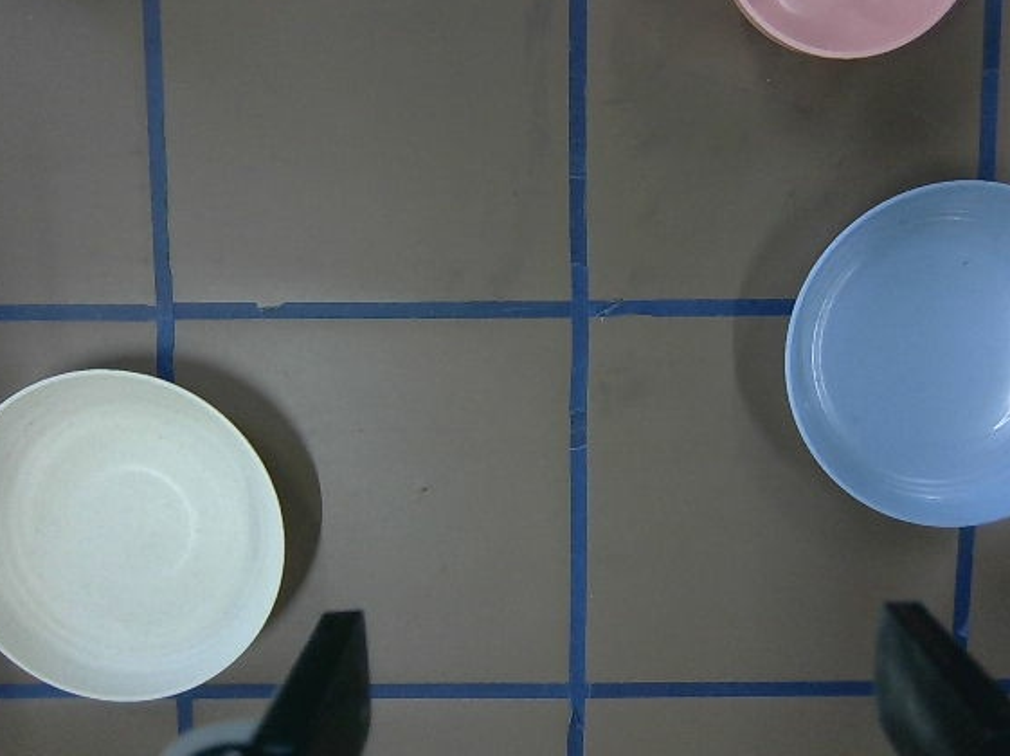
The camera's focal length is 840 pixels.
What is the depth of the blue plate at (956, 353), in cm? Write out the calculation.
True size ~ 20.1 cm
Opposite edges: (955, 182), (955, 528)
Size in pixels = 528 - 182 = 346 px
Distance = focal length * true size / size in pixels = 840 * 20.1 / 346 = 48.8 cm
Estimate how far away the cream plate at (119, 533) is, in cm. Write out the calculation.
True size ~ 20.2 cm
Opposite edges: (130, 373), (130, 701)
Size in pixels = 701 - 373 = 328 px
Distance = focal length * true size / size in pixels = 840 * 20.2 / 328 = 51.7 cm
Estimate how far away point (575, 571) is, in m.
0.517
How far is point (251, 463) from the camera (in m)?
0.487
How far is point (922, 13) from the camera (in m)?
0.442
